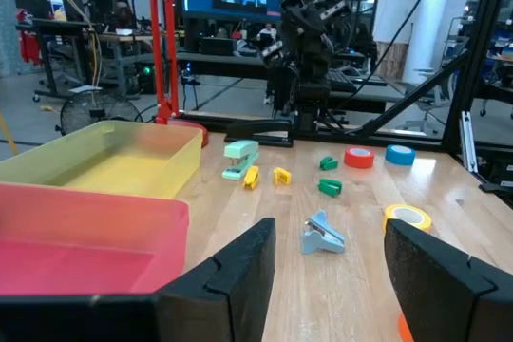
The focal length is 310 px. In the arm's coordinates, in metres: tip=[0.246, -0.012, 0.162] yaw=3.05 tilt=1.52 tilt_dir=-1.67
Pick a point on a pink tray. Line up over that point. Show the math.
Pink tray: at (83, 242)
Spot straight below the gripper: below the picture
Error right in the picture ≈ -0.244 m
Error up in the picture ≈ 0.195 m
Picture right, in the arm's axes = (cos(yaw), sin(yaw)) = (cos(3.05), sin(3.05)) = (-0.996, 0.091)
Picture up, in the arm's axes = (-sin(yaw), cos(yaw)) = (-0.091, -0.996)
Move = error right · picture right + error up · picture up = -0.244 · (-0.996, 0.091) + 0.195 · (-0.091, -0.996) = (0.225, -0.216) m
Target = tip + move = (0.246, -0.012) + (0.225, -0.216) = (0.471, -0.228) m
Distance to move = √(0.225² + (-0.216)²) = 0.312 m
Lined up to begin with (within 0.02 m)? 0.312 ≥ 0.02, so no
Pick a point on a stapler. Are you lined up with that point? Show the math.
Stapler: at (241, 151)
Spot straight below the gripper: below the picture
Error right in the picture ≈ -0.102 m
Error up in the picture ≈ 0.413 m
Picture right, in the arm's axes = (cos(yaw), sin(yaw)) = (cos(3.05), sin(3.05)) = (-0.996, 0.091)
Picture up, in the arm's axes = (-sin(yaw), cos(yaw)) = (-0.091, -0.996)
Move = error right · picture right + error up · picture up = -0.102 · (-0.996, 0.091) + 0.413 · (-0.091, -0.996) = (0.064, -0.421) m
Target = tip + move = (0.246, -0.012) + (0.064, -0.421) = (0.310, -0.433) m
Distance to move = √(0.064² + (-0.421)²) = 0.426 m
Lined up (within 0.02 m)? 0.426 ≥ 0.02, so no
